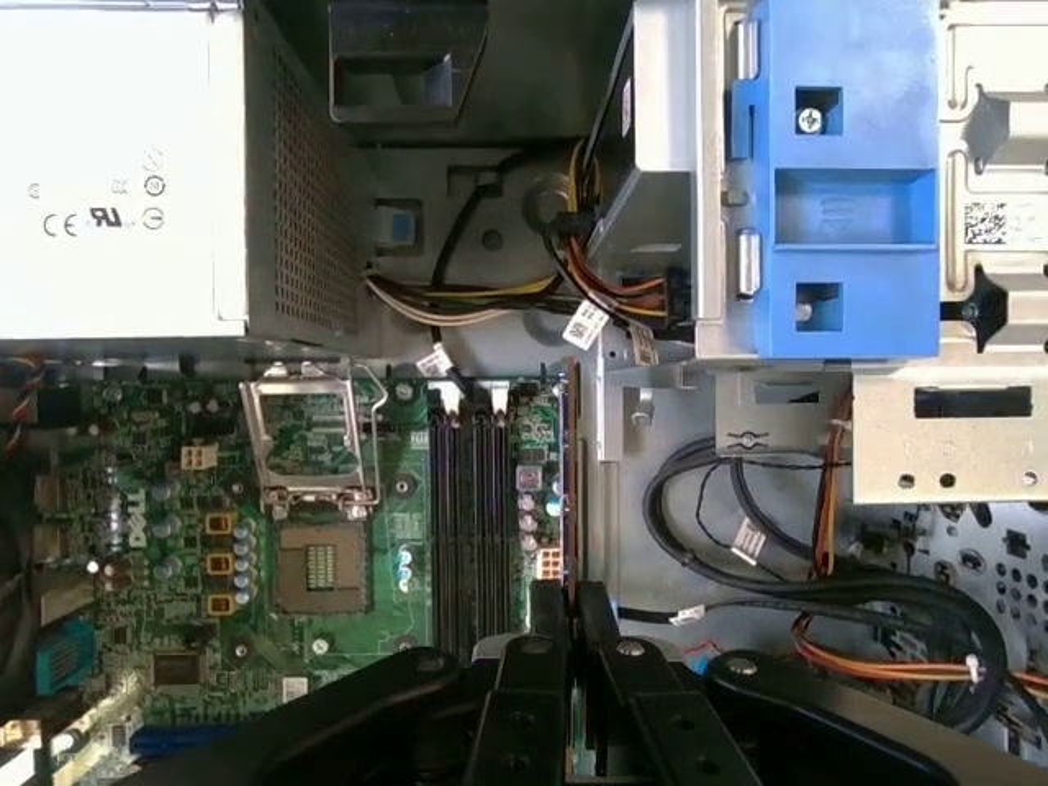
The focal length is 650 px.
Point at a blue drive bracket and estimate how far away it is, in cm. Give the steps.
Pixel: (835, 118)
Endpoints: (749, 180), (937, 178)
Apparent size = sqrt((937 - 749)**2 + (180 - 178)**2) = 188 px
Real size ~ 4.1 cm
Distance = focal length * real size / apparent size = 650 * 4.1 / 188 = 14.2 cm
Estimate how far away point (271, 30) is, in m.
0.166
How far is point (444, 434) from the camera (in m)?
0.288
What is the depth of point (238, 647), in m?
0.293
